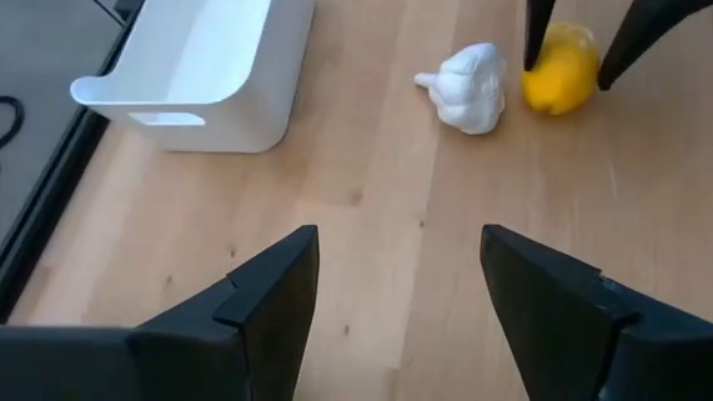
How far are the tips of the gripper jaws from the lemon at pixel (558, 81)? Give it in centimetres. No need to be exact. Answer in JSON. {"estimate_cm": 21}
